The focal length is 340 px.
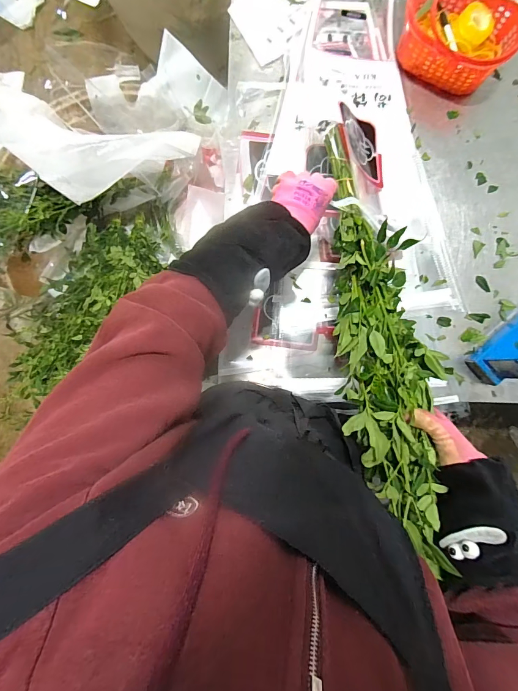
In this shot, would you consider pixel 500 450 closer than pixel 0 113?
No

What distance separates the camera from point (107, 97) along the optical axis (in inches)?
34.16

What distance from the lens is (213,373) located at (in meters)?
0.654

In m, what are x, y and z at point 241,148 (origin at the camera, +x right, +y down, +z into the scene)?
(-0.033, -0.364, 0.620)

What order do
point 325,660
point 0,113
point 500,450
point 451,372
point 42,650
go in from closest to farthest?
point 42,650 < point 325,660 < point 451,372 < point 0,113 < point 500,450

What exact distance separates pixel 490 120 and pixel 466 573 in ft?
2.505

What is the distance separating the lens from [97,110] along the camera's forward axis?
901 millimetres

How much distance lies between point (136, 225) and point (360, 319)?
817 mm

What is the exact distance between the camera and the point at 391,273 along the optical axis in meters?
0.517

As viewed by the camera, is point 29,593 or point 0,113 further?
point 0,113

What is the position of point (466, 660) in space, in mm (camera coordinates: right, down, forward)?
(159, 241, 269)

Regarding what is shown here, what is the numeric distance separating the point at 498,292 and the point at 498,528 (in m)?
0.444

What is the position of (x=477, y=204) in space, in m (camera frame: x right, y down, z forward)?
(0.419, -0.271, 0.646)

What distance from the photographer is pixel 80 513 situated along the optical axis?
175 millimetres

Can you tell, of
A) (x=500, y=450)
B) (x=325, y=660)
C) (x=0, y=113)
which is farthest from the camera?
(x=500, y=450)

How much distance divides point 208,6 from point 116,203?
28.16 inches

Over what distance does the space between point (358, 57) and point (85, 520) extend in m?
0.860

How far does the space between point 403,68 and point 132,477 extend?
823 millimetres

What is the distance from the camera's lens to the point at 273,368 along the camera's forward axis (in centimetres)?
64.0

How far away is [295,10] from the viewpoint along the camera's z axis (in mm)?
663

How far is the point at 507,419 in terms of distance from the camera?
1.415 m

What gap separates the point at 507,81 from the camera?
0.643 metres

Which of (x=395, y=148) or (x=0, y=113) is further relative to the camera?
(x=0, y=113)
